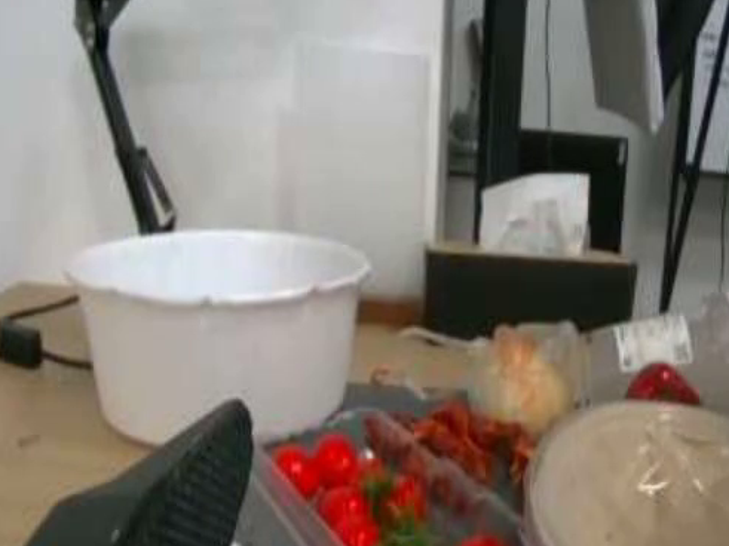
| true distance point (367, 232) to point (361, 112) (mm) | 99 |
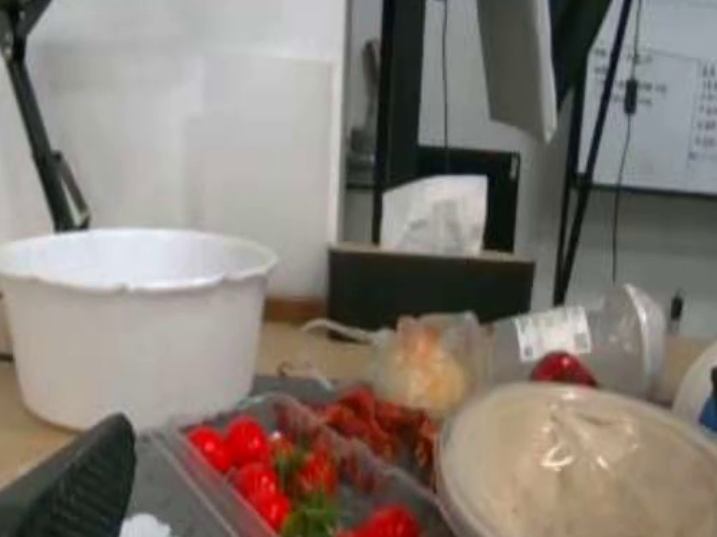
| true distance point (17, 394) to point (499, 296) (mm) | 476 |
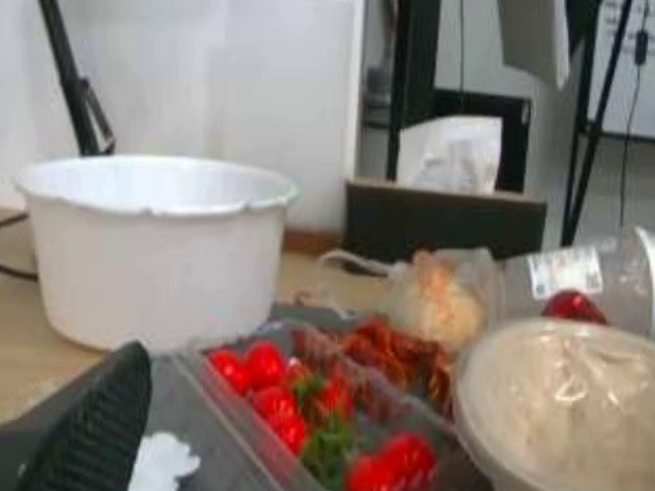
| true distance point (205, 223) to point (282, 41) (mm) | 347 |
